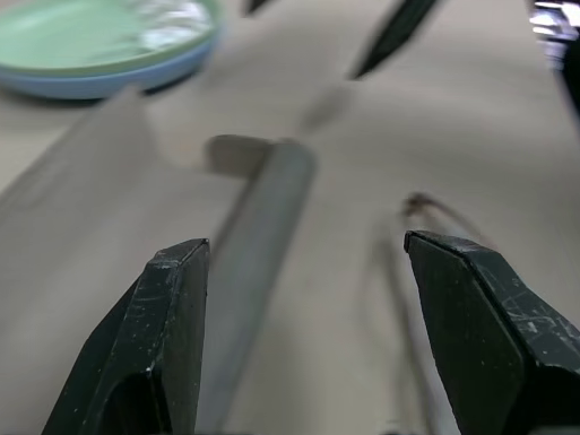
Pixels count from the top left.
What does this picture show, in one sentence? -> It shows a close view past two black gripper fingers toward a blurry pale surface holding a grey sheet-like item, a thin cord-like object and some round dishes.
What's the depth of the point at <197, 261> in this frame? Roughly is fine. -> 0.09 metres
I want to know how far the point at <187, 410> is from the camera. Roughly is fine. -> 0.07 metres
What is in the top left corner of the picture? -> Green and blue round dishes
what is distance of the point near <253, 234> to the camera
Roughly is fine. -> 0.16 metres
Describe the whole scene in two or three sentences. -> Two dark, scuffed gripper fingers reach in from the bottom corners over a pale surface. Between and beyond them lies a blurry grey sheet-like item with a rolled or folded edge, and a thin cord-like object is on the right. Stacked green and blue round dishes sit at the top left, with dark shapes along the top and right edges.
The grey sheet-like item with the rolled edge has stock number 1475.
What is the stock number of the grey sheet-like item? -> Its stock number is 1475.
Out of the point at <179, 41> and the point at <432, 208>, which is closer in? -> the point at <432, 208>
